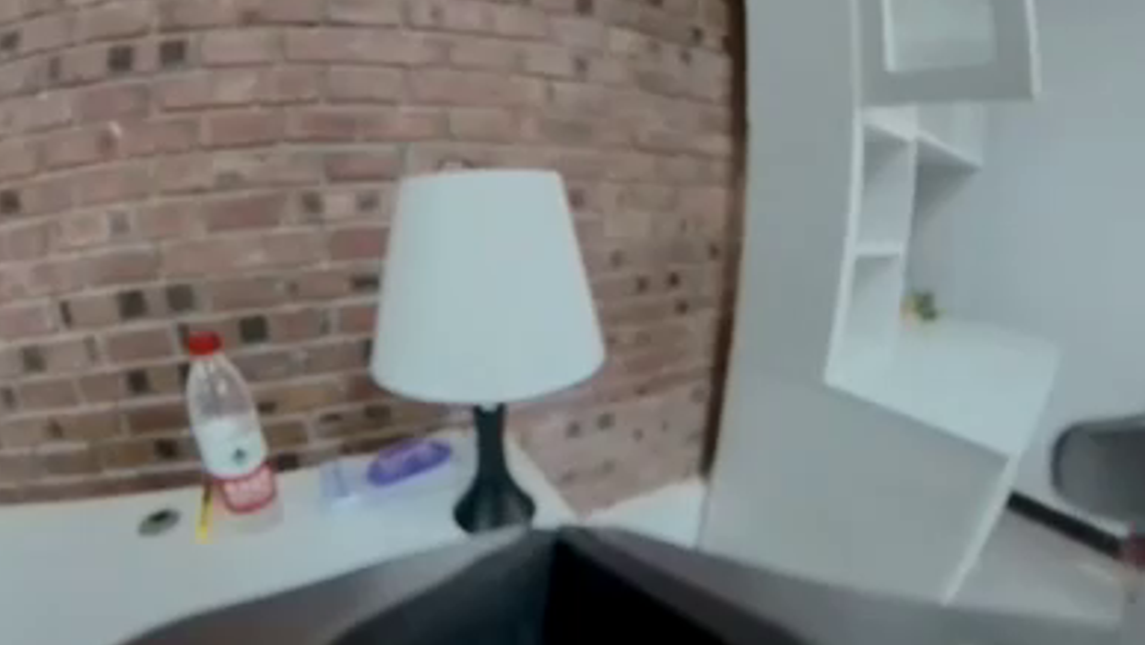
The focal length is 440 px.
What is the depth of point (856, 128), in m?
0.657
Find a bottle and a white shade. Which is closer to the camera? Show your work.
Bottle: pixel (226, 427), depth ≈ 37.4 cm
White shade: pixel (489, 315), depth ≈ 32.6 cm
Depths: 32.6 < 37.4
Answer: white shade
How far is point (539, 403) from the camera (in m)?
0.850
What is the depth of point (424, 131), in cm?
64.5
